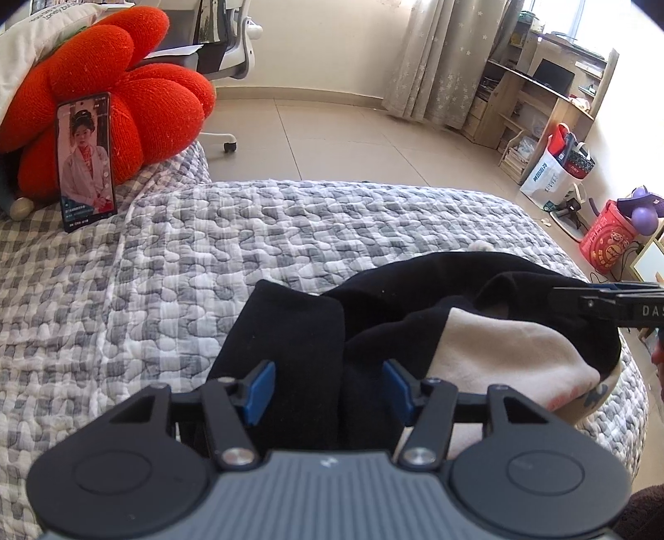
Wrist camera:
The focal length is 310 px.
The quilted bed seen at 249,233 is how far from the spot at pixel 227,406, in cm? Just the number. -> 25.5
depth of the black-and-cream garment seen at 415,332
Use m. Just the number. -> 0.177
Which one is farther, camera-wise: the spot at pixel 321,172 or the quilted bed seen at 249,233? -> spot at pixel 321,172
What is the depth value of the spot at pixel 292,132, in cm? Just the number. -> 148.1
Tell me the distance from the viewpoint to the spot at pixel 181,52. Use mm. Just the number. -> 475
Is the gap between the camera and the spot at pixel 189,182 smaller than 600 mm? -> Yes
